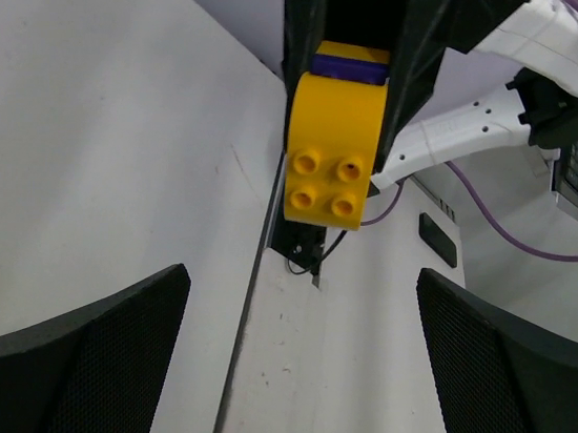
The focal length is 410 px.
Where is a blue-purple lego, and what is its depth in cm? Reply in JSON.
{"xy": [326, 65], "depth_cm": 15.9}
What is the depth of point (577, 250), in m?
1.24
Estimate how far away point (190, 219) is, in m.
0.49
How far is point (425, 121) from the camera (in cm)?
52.4
